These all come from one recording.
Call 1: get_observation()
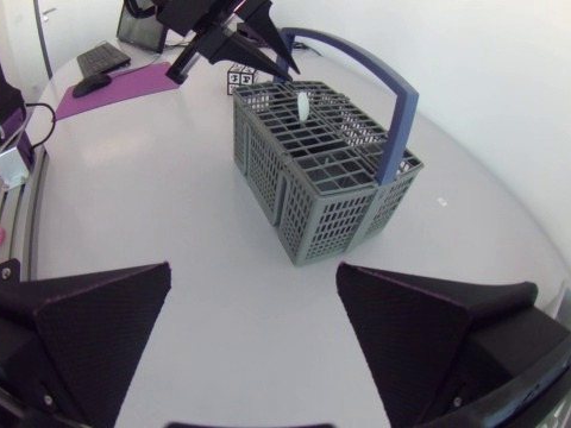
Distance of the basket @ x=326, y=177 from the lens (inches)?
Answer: 9.4
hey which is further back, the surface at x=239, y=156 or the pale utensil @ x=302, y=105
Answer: surface at x=239, y=156
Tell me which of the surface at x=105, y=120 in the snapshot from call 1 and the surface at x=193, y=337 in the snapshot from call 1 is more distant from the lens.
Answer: surface at x=105, y=120 in the snapshot from call 1
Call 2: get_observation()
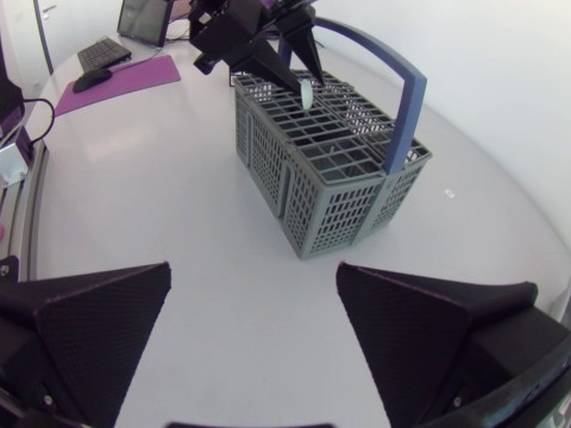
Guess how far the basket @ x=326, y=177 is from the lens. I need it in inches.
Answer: 8.7
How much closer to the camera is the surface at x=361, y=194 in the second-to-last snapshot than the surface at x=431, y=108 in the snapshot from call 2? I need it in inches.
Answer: 15.2
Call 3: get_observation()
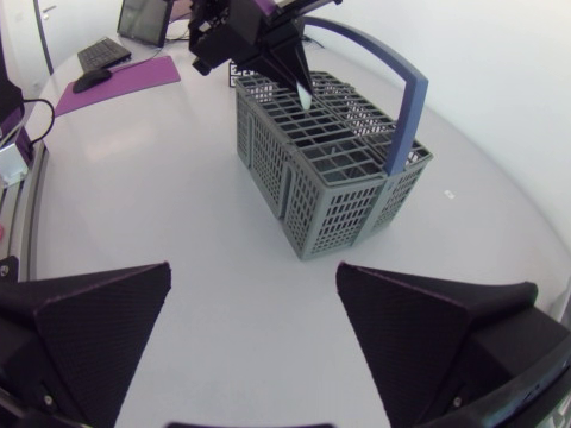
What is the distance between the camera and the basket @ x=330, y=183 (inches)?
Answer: 8.4
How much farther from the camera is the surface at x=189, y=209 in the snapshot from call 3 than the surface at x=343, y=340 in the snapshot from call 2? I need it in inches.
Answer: 3.2
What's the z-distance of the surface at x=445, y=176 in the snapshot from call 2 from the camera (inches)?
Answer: 17.1
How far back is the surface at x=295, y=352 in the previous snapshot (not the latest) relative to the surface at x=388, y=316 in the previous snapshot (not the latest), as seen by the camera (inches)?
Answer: 6.4
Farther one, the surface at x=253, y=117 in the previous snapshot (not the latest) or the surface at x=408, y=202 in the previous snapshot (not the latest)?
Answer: surface at x=408, y=202 in the previous snapshot (not the latest)
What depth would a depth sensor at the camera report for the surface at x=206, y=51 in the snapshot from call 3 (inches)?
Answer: 6.4
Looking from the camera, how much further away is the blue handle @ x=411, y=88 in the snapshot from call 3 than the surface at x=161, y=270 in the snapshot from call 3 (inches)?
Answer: 3.0
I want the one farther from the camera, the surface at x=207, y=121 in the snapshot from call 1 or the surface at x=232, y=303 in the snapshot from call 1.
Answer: surface at x=207, y=121 in the snapshot from call 1
